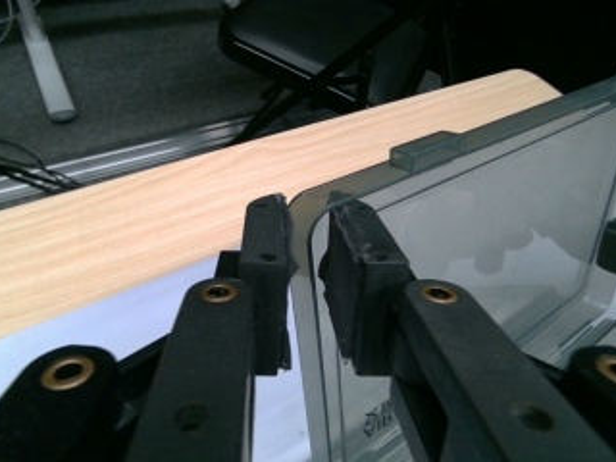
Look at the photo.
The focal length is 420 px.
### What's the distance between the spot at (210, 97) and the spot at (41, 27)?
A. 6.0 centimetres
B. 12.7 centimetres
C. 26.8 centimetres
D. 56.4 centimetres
D

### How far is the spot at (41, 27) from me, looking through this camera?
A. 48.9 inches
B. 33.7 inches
A

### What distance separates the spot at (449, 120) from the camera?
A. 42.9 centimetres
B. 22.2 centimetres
A

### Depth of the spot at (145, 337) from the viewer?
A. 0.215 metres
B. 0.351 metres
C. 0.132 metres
A

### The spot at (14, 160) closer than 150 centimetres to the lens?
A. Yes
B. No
A

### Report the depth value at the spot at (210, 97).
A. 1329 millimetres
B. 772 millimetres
A

